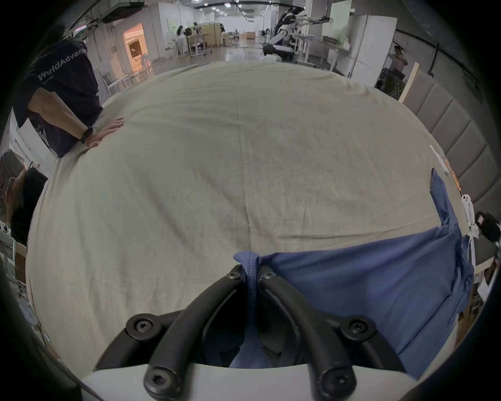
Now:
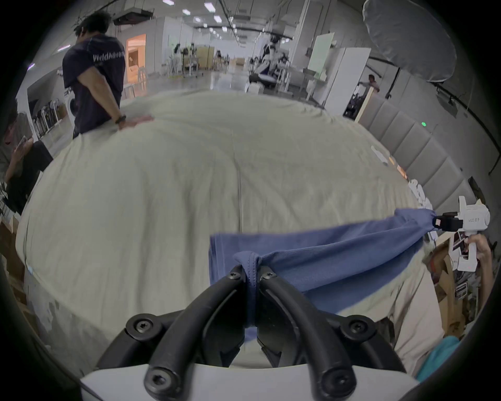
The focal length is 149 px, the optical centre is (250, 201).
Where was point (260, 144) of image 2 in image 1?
[305, 174]
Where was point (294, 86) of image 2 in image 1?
[314, 56]
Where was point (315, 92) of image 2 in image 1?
[338, 62]
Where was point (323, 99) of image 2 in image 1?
[348, 70]
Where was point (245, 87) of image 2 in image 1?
[260, 59]
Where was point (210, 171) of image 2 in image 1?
[188, 296]
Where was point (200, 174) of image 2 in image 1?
[168, 302]
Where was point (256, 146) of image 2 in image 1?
[297, 182]
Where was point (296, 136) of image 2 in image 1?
[362, 140]
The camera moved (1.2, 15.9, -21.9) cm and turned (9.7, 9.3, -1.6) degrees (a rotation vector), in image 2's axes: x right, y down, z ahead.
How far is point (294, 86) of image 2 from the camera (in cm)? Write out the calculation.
Same point in image 1: (314, 56)
Lens distortion: too large to triangulate
Depth by eye: about 397.2 cm
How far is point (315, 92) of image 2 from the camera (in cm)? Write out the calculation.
Same point in image 1: (338, 62)
Lens distortion: too large to triangulate
Depth by eye: about 320.0 cm
